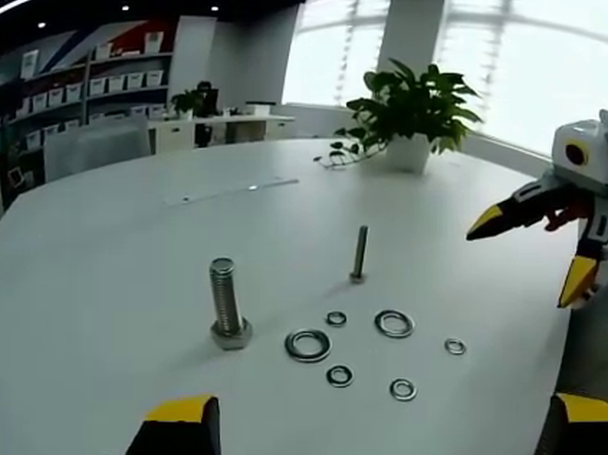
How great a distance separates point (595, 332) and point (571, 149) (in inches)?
7.85

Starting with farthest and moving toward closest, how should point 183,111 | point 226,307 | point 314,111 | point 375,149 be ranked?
point 314,111 > point 183,111 > point 375,149 > point 226,307

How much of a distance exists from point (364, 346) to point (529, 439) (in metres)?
0.151

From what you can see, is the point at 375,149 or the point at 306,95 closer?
the point at 375,149

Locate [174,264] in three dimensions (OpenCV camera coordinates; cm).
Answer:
(-15.4, 3.8, 33.3)

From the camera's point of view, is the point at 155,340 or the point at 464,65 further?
the point at 464,65

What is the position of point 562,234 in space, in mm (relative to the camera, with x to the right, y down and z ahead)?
(622, -4, 547)

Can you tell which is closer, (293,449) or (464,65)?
(293,449)

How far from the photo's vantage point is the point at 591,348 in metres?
0.185

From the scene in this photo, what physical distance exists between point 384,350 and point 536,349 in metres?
0.158

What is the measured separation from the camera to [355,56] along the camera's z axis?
10.540 ft

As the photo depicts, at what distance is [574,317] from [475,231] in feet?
0.641

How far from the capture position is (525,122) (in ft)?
5.998

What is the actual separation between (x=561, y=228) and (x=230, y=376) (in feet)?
2.726

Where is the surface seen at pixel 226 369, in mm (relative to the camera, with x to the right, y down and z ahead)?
(-61, 100, 201)

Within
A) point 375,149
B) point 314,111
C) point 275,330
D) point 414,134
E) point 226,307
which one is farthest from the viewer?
point 314,111

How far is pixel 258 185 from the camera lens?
647 mm

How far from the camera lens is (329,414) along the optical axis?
16.8 cm

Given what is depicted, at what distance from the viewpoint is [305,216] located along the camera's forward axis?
0.489 m

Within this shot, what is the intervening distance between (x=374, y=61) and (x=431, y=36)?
2.664 ft

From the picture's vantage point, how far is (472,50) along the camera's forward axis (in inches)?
81.59

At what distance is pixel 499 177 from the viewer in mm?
1128

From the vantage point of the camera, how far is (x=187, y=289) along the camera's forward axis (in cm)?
29.1
